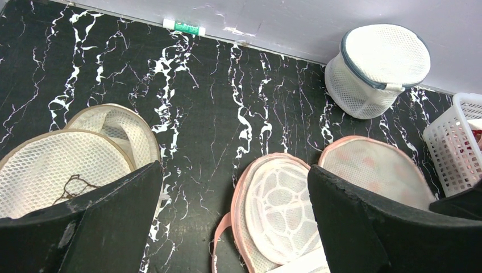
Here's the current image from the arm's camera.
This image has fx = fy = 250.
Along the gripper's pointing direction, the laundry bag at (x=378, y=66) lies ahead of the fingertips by 29 cm.
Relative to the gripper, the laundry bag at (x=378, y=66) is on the right.
